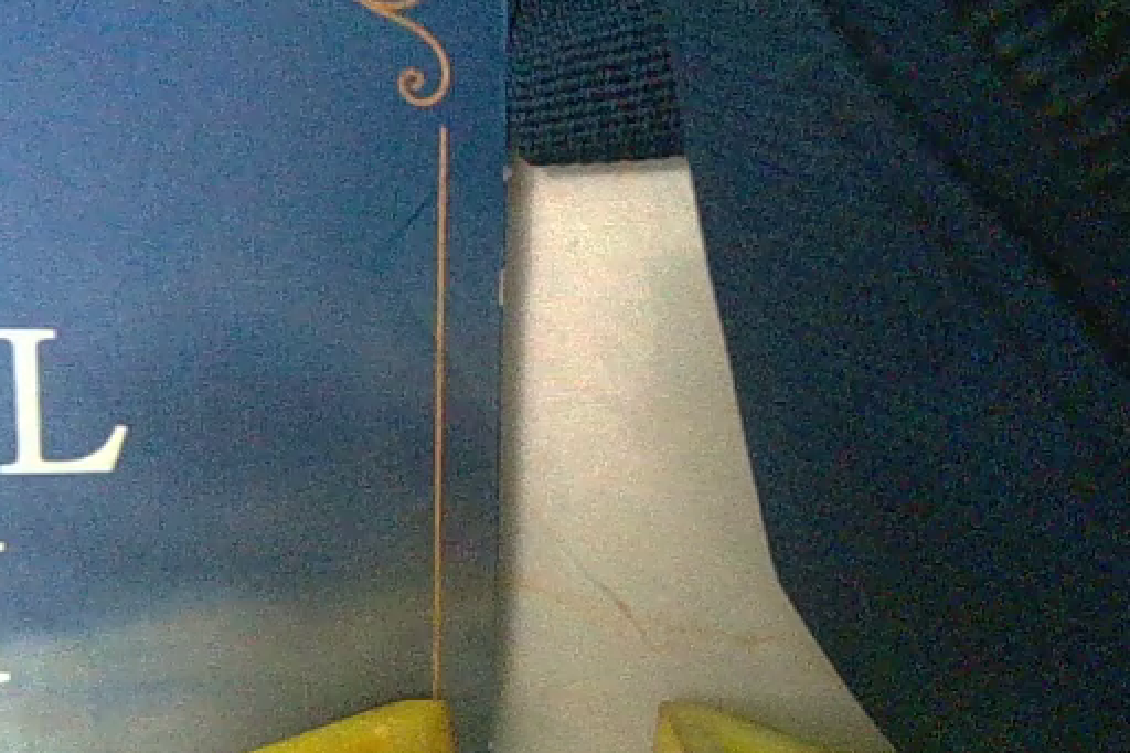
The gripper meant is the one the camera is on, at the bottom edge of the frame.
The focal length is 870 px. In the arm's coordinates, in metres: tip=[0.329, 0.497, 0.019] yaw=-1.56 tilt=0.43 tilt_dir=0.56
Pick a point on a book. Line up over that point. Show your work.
Book: at (173, 168)
Where the gripper would land: (557, 739)
Error right in the picture ≈ -0.037 m
Error up in the picture ≈ 0.060 m
Picture right, in the arm's axes = (cos(yaw), sin(yaw)) = (cos(-1.56), sin(-1.56)) = (0.011, -1.000)
Picture up, in the arm's axes = (-sin(yaw), cos(yaw)) = (1.000, 0.011)
Move = error right · picture right + error up · picture up = -0.037 · (0.011, -1.000) + 0.060 · (1.000, 0.011) = (0.060, 0.038) m
New position = tip + move = (0.329, 0.497) + (0.060, 0.038) = (0.389, 0.535) m
Length of the move = √(0.060² + 0.038²) = 0.071 m
Lined up before moving (within 0.02 m)? 0.071 ≥ 0.02, so no
